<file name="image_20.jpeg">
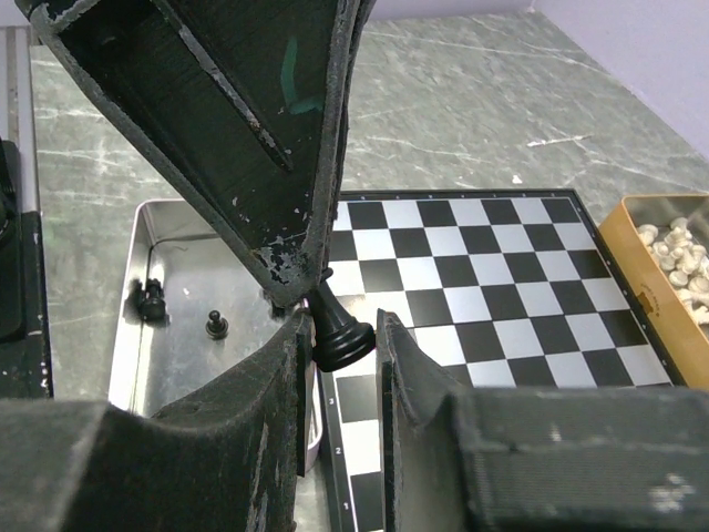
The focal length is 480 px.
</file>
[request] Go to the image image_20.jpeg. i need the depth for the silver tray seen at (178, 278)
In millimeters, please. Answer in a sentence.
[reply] Relative to the camera, the silver tray seen at (178, 278) sits at a depth of 370 mm.
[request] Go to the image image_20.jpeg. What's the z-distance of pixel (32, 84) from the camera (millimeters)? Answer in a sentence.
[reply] Looking through the camera, pixel (32, 84) is about 483 mm away.
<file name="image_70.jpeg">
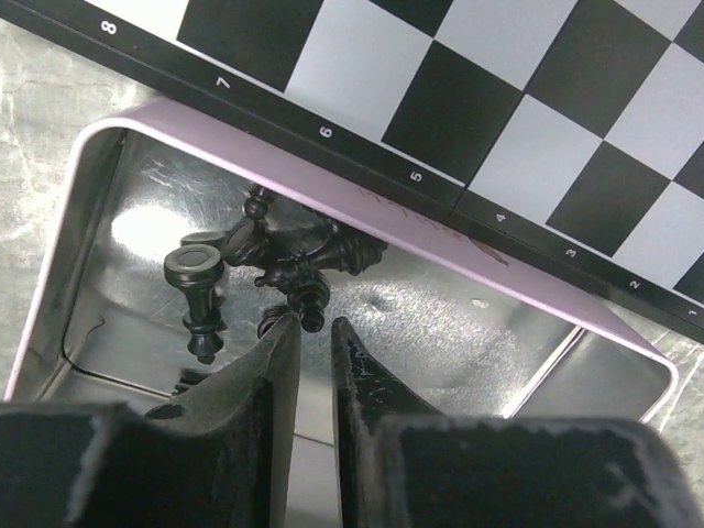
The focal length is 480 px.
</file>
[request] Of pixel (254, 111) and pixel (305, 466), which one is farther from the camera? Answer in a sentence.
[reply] Comparing how far pixel (305, 466) and pixel (254, 111) are from the camera, the farther is pixel (305, 466).
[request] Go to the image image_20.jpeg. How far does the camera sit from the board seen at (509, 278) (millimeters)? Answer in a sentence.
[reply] From the lens, the board seen at (509, 278) is about 394 mm away.
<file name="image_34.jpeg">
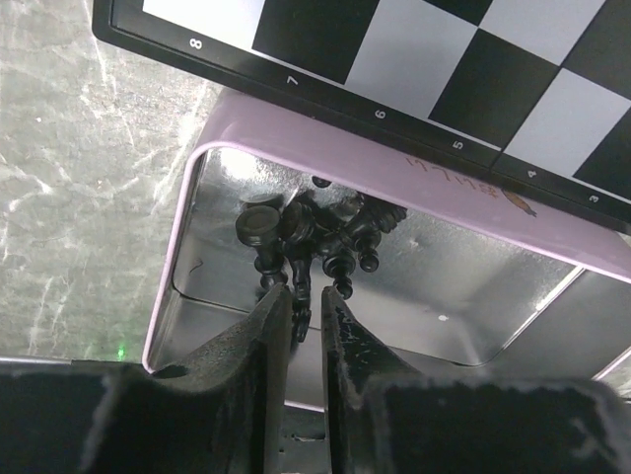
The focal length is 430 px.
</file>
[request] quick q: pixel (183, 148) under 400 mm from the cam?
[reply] Yes.
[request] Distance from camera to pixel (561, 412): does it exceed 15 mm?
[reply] Yes.
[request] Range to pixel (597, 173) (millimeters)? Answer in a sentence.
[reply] The distance from the camera to pixel (597, 173) comes out to 161 mm.
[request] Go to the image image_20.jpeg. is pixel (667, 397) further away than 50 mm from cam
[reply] No.
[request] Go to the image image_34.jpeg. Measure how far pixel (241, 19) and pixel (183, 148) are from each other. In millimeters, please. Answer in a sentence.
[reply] From pixel (241, 19) to pixel (183, 148) it is 60 mm.
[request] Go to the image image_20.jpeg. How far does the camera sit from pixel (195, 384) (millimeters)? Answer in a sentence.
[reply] The depth of pixel (195, 384) is 325 mm.
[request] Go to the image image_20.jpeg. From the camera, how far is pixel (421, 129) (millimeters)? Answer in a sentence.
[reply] The picture puts pixel (421, 129) at a depth of 525 mm.
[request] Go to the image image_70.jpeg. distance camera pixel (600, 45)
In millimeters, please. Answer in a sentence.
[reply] The range from the camera to pixel (600, 45) is 140 mm.
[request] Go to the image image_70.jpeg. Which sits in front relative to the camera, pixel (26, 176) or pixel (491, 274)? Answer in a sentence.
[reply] In the comparison between pixel (26, 176) and pixel (491, 274), the closer to the camera is pixel (491, 274).
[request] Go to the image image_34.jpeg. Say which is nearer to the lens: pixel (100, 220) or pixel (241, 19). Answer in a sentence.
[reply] From the camera's viewpoint, the closer of pixel (100, 220) and pixel (241, 19) is pixel (241, 19).
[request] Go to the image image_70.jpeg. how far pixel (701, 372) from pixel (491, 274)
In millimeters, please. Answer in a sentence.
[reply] The direct distance between pixel (701, 372) and pixel (491, 274) works out to 168 mm.
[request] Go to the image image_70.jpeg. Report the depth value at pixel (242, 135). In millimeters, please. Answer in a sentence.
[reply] Relative to the camera, pixel (242, 135) sits at a depth of 133 mm.
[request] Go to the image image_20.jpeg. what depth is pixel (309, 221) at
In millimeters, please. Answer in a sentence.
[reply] Seen from the camera, pixel (309, 221) lies at a depth of 122 mm.
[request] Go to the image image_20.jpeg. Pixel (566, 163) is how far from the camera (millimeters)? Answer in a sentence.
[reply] Pixel (566, 163) sits 524 mm from the camera.
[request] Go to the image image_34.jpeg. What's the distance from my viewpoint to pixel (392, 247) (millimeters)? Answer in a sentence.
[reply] The depth of pixel (392, 247) is 201 mm.
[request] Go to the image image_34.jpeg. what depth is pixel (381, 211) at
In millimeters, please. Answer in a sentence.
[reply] The estimated depth of pixel (381, 211) from the camera is 169 mm.
